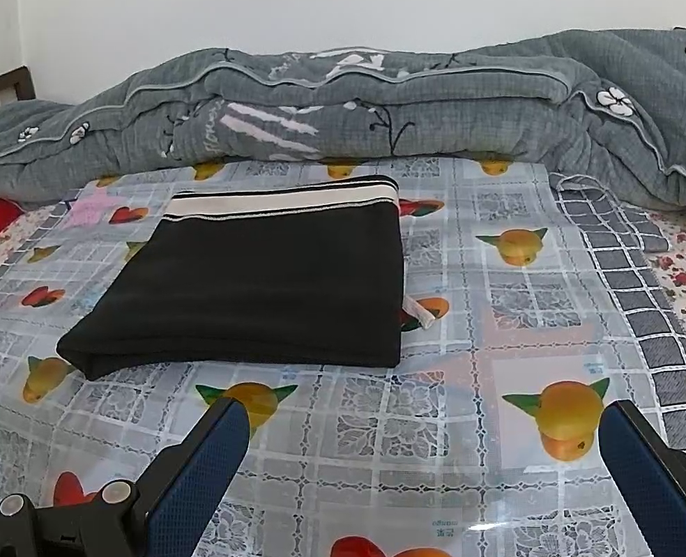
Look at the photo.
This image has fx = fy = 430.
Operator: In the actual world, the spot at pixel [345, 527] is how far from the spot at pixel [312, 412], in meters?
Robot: 0.088
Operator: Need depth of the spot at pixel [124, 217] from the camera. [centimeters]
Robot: 68.3
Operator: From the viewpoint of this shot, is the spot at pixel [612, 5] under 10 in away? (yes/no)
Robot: no
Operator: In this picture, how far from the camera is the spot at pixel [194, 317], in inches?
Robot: 14.6
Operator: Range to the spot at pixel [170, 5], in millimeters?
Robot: 862
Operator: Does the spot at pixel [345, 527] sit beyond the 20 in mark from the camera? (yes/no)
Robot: no
